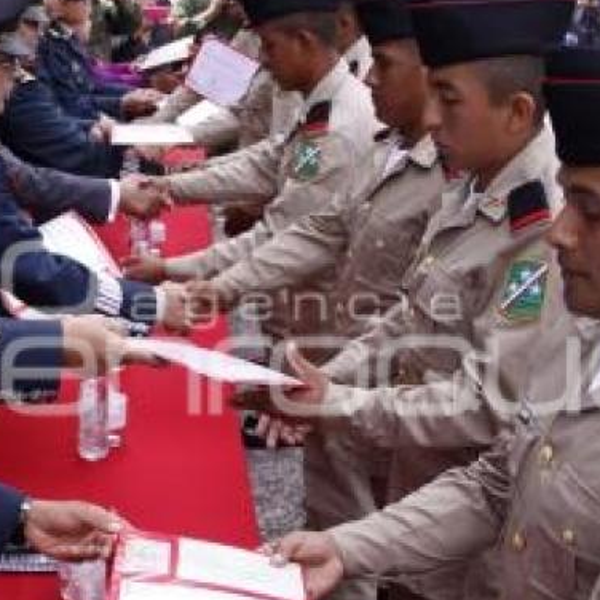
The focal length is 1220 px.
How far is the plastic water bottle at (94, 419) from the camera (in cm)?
316.4
